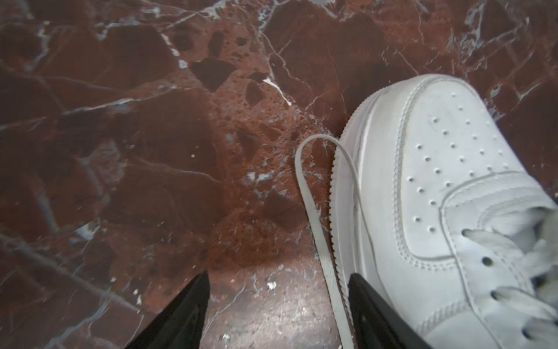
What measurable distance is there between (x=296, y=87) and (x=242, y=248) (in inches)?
4.67

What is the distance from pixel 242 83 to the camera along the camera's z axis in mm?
146

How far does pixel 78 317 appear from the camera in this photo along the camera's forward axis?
0.12m

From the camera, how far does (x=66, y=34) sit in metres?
0.13

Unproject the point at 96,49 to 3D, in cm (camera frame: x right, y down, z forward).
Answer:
(-12.4, -7.9, 13.3)

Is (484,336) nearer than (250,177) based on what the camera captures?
Yes

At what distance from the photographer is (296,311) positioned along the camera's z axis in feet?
0.46

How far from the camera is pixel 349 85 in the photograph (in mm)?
158

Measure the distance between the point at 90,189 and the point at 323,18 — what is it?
0.674ft

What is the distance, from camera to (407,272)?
103 mm

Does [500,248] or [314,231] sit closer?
[500,248]

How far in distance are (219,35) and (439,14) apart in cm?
19.5

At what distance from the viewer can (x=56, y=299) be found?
0.392 ft

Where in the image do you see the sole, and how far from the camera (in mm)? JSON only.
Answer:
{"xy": [344, 204], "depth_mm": 130}

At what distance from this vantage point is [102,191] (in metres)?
0.13

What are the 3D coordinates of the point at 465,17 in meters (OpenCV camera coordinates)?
(0.173, -0.135, 0.180)

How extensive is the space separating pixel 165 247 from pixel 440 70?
0.845 feet
